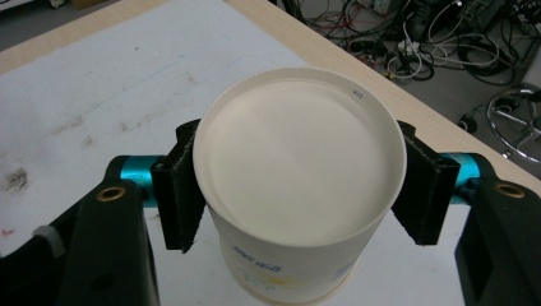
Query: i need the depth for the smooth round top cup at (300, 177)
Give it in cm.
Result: Approximately 8.4 cm.
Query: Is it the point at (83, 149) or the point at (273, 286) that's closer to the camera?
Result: The point at (273, 286).
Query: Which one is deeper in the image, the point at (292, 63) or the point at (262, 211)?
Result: The point at (292, 63).
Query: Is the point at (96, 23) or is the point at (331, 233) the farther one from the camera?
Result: The point at (96, 23).
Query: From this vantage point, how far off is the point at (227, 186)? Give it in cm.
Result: Approximately 8.3 cm.
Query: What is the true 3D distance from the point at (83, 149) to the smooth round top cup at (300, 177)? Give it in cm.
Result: Approximately 29.7 cm.
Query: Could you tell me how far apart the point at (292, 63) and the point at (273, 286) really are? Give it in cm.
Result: Approximately 30.7 cm.
